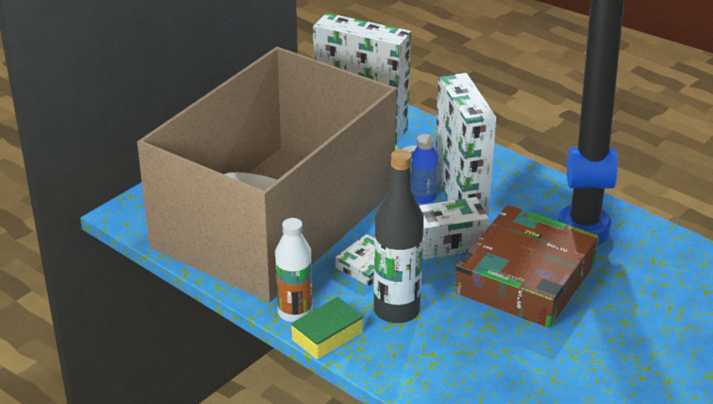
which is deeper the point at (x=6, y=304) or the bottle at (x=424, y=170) The point at (x=6, y=304) is the farther one.
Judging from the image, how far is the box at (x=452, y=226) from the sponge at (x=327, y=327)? It's about 0.31 m.
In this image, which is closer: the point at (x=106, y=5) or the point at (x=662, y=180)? The point at (x=106, y=5) is nearer.
